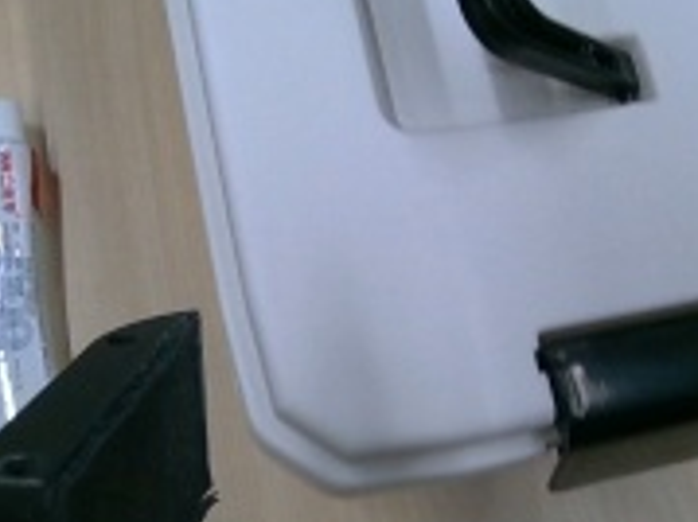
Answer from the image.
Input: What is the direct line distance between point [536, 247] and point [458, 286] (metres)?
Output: approx. 0.018 m
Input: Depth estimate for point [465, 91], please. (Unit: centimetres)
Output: approx. 17.4 cm
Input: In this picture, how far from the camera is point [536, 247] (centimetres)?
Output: approx. 16.2 cm
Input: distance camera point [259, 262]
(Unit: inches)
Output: approx. 6.2 in
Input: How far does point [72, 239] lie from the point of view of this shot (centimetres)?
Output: approx. 30.7 cm
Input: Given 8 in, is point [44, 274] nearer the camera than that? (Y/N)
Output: N
